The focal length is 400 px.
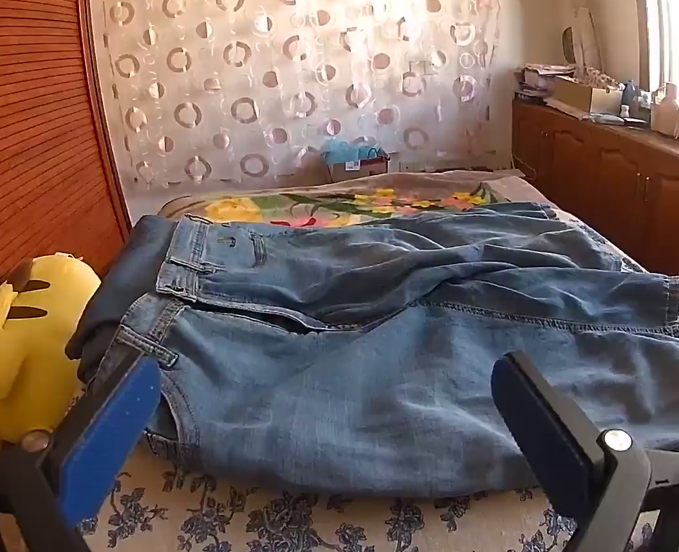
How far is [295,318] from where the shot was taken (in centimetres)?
36.5

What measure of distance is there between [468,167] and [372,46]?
91.6 centimetres

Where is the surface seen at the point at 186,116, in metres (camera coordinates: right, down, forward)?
(-0.847, -0.870, 1.947)

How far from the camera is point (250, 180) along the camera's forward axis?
2.177 m

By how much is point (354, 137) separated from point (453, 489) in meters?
2.119

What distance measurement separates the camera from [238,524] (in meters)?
0.219

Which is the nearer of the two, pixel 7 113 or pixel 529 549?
pixel 529 549

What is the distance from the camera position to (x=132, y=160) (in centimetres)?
202.1

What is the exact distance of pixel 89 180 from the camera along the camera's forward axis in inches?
40.64

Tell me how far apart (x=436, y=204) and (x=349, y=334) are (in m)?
1.091

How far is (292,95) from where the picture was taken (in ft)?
6.464

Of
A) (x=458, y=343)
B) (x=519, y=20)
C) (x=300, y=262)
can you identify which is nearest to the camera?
(x=458, y=343)

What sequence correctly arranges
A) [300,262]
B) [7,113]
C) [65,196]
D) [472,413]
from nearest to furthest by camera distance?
[472,413] → [300,262] → [7,113] → [65,196]

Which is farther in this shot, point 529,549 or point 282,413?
point 282,413

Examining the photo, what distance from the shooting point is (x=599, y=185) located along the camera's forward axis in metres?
1.507

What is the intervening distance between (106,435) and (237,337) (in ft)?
0.874

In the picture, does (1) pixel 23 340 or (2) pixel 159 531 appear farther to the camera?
(1) pixel 23 340

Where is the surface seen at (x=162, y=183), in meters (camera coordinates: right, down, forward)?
(-1.044, -0.529, 2.119)

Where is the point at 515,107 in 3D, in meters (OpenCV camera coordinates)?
(1.088, -1.003, 2.089)

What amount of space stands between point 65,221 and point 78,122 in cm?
32.7

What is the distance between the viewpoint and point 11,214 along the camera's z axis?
0.661m

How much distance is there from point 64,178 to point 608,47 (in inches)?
100.33

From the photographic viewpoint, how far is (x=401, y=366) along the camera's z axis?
324 millimetres
